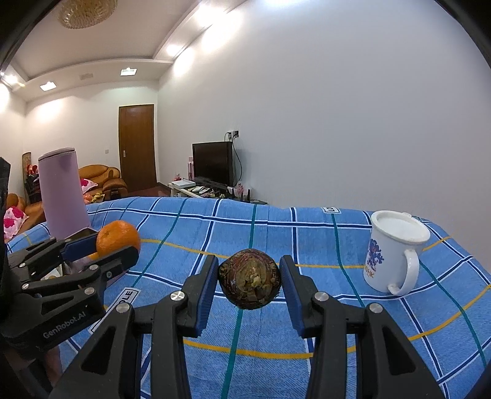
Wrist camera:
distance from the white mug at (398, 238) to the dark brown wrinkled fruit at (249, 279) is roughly 19 centimetres
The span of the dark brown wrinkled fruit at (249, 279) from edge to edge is 4 centimetres.
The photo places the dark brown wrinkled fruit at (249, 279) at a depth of 10 centimetres.
